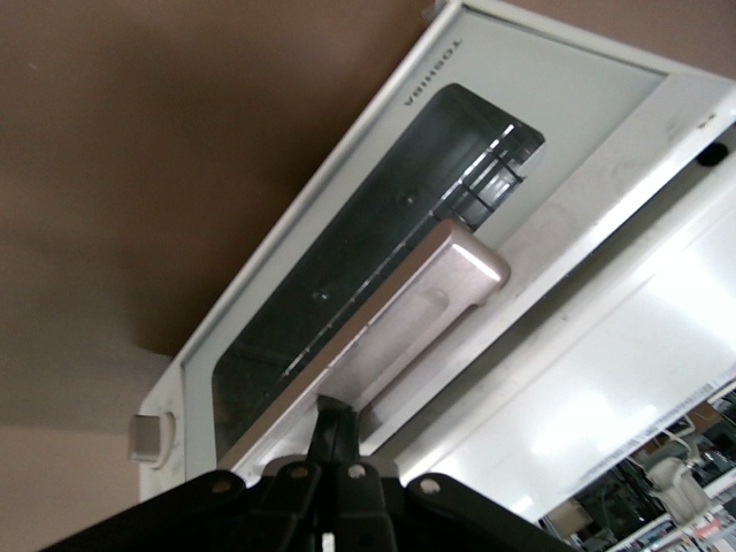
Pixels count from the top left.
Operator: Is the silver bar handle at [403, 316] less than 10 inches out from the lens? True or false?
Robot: true
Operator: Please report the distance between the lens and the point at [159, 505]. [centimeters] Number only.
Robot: 9.3
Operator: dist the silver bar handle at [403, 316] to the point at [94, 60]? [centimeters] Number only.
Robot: 20.1
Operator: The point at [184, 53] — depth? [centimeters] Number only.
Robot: 22.7
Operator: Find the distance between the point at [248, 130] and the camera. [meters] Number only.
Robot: 0.266
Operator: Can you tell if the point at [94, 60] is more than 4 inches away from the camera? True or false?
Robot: true
